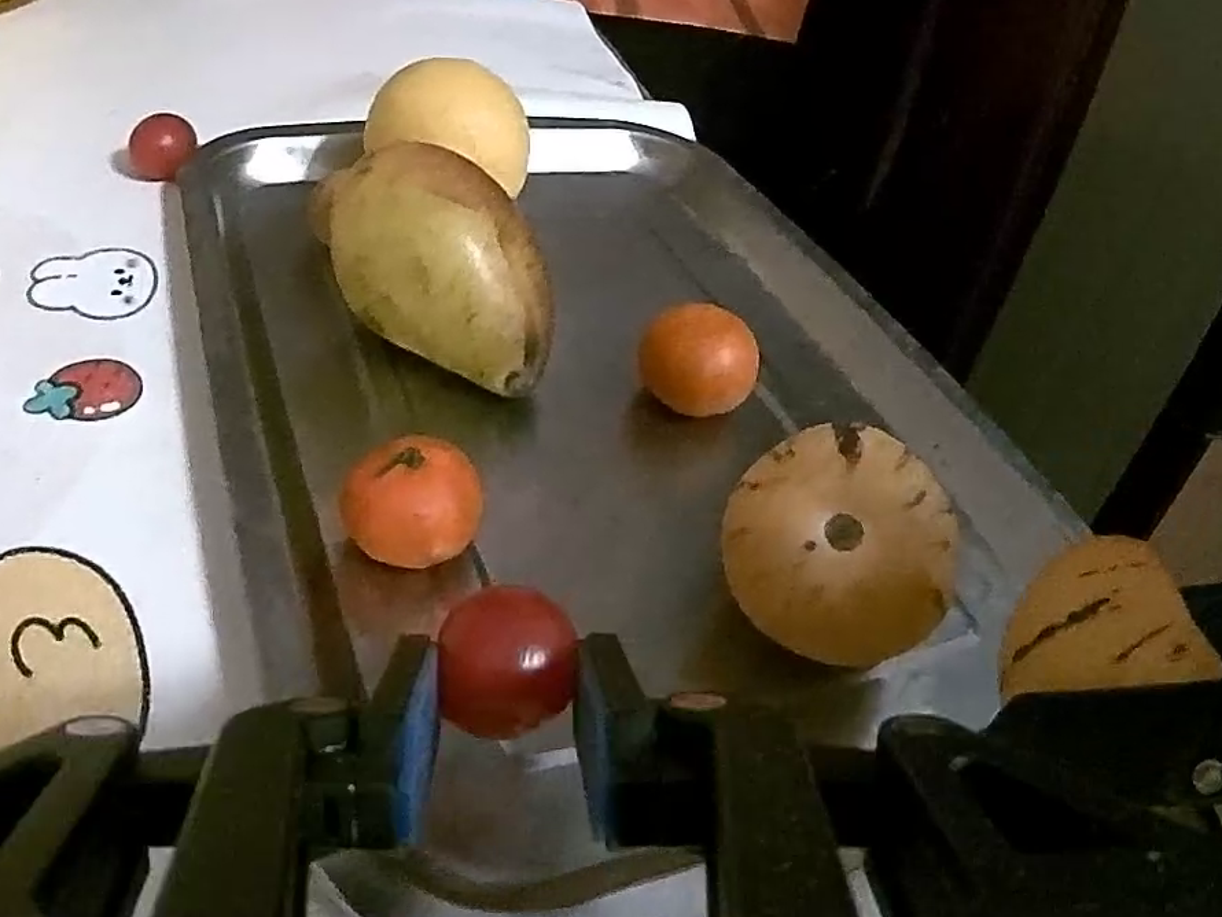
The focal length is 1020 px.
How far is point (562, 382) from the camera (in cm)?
28.2
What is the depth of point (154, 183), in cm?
34.0
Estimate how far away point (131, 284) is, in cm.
28.7
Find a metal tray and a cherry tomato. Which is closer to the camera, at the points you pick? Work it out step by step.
Metal tray: at (606, 493), depth: about 24.7 cm
Cherry tomato: at (507, 648), depth: about 15.2 cm
Comparison: 15.2 < 24.7
Closer: cherry tomato
